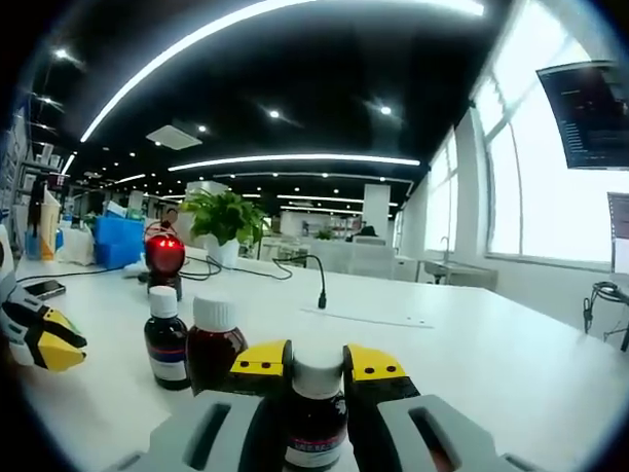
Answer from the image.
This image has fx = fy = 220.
Distance of pixel <503, 153> relative to pixel <469, 107>? Answer in feet. Answer: 3.0
Say which is nearer to the lens: pixel <503, 153> or pixel <373, 221>. Answer: pixel <503, 153>
At what distance from the camera does pixel <155, 311> appear? Answer in feet. Answer: 0.5
From the camera's point of view, is pixel <391, 75> or pixel <479, 361> farther away? Answer: pixel <391, 75>
In this picture, how far from the camera is pixel <469, 107>? Answer in feet. Answer: 5.5
